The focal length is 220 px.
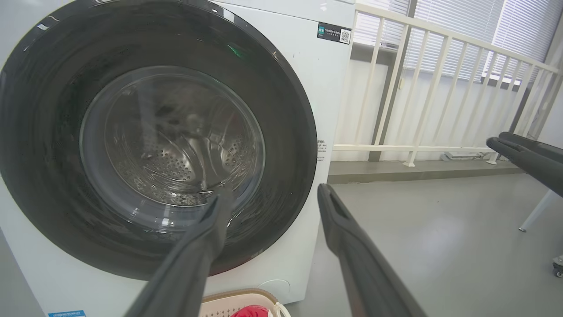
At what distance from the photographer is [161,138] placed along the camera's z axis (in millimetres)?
395

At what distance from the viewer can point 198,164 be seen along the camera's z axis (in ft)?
1.419

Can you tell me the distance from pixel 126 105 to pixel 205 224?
363 mm

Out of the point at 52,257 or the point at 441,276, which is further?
the point at 441,276

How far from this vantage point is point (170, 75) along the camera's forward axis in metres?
0.328

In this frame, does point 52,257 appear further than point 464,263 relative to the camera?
No

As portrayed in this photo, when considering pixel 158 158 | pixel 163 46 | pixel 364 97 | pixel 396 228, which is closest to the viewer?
pixel 163 46

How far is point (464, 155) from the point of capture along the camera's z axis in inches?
75.91

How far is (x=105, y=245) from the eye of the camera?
0.356 m

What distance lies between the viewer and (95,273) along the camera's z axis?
0.396 metres

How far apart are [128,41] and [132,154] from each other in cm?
20.0

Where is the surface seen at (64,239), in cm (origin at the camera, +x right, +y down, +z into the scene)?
(-34.9, 13.6, 32.9)

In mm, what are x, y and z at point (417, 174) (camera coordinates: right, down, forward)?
(1041, 152, 1627)

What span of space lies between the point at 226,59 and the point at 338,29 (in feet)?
0.701

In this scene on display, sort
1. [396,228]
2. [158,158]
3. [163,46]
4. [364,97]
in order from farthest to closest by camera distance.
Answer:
[364,97]
[396,228]
[158,158]
[163,46]

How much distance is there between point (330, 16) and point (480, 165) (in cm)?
220.2

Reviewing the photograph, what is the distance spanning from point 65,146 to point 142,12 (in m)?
0.231

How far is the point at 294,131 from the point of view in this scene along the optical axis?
0.382 m

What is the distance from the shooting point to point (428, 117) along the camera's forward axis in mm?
1722

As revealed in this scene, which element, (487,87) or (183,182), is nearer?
(183,182)

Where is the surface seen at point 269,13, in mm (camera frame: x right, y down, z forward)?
(-19, -229, 343)

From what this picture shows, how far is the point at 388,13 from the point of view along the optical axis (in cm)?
137.0

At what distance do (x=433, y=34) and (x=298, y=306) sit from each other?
194.1 centimetres
